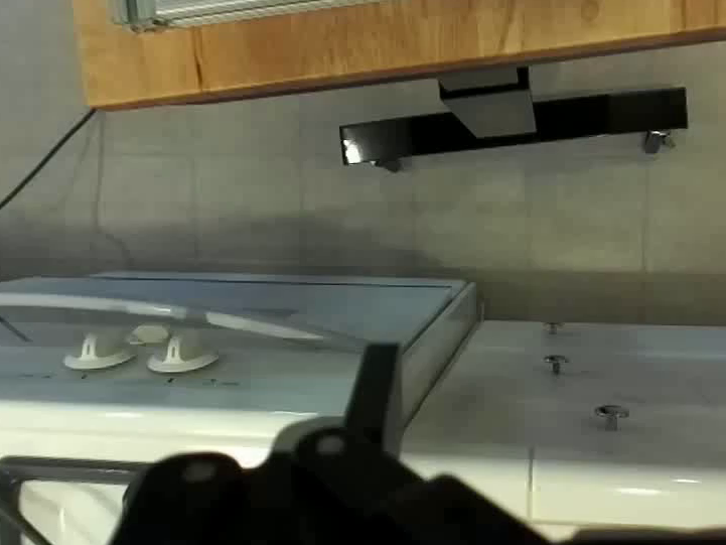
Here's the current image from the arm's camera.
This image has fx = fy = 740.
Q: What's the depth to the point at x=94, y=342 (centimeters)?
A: 66 centimeters
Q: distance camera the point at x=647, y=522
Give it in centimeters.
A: 51 centimeters
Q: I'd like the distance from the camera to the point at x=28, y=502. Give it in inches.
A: 25 inches
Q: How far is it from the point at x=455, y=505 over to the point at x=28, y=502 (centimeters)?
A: 63 centimeters
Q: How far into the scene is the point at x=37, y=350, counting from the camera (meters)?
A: 0.71 meters
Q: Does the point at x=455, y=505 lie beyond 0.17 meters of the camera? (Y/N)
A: N
